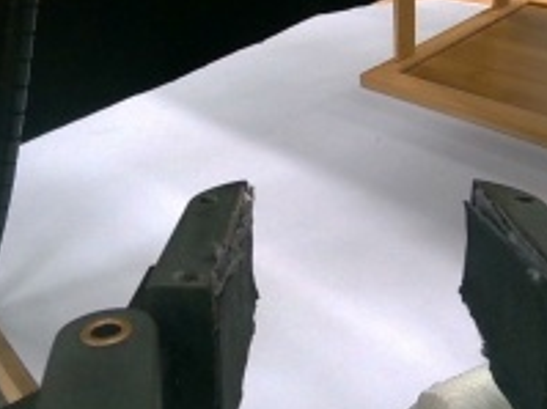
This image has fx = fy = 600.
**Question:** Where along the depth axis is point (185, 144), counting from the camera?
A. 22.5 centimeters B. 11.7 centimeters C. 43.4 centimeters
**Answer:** C. 43.4 centimeters

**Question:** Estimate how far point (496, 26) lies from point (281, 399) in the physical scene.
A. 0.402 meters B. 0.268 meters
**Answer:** A. 0.402 meters

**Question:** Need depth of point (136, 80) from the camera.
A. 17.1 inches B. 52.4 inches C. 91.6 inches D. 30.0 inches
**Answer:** B. 52.4 inches

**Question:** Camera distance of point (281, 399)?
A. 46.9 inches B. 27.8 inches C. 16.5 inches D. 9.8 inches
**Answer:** D. 9.8 inches

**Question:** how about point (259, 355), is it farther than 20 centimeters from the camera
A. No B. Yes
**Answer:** B. Yes

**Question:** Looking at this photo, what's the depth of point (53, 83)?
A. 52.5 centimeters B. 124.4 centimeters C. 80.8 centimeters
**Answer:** B. 124.4 centimeters

